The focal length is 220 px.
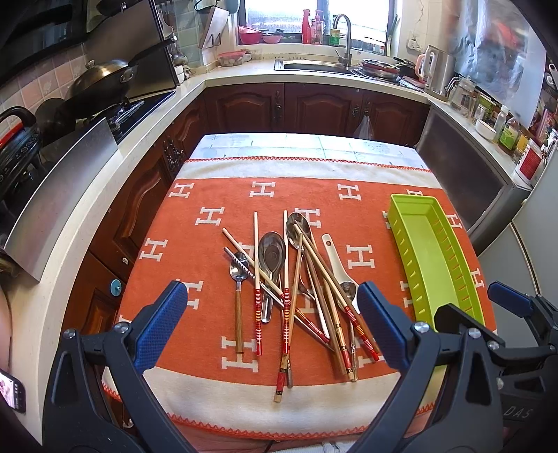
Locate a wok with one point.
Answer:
[101,80]

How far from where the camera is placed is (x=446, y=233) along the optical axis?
30.6 cm

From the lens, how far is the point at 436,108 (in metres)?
0.69

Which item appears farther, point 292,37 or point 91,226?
point 292,37

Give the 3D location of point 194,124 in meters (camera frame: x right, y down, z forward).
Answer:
(-0.317, -0.381, 0.760)

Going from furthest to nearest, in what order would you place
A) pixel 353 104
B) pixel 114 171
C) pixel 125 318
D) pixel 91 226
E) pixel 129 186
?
pixel 353 104
pixel 129 186
pixel 114 171
pixel 91 226
pixel 125 318

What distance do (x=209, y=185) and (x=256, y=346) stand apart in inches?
13.07

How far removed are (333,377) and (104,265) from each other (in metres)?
0.44

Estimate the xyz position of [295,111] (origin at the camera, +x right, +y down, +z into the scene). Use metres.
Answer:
(0.104, -0.494, 0.893)

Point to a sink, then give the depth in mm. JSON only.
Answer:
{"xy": [314, 66], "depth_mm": 964}

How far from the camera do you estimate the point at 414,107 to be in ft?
2.63

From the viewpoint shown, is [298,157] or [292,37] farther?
[292,37]

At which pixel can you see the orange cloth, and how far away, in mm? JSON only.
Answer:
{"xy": [195, 265], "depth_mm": 316}

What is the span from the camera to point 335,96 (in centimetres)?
82.8

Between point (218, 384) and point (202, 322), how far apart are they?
3.60 inches

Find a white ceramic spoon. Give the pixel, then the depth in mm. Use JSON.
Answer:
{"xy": [337, 258], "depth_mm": 295}

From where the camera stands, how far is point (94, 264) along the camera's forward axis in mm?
291

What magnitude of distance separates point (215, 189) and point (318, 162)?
0.24 meters

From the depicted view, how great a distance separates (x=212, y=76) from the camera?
0.79 meters

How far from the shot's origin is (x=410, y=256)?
0.923 feet

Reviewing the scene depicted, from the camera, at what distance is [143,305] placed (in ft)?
0.88
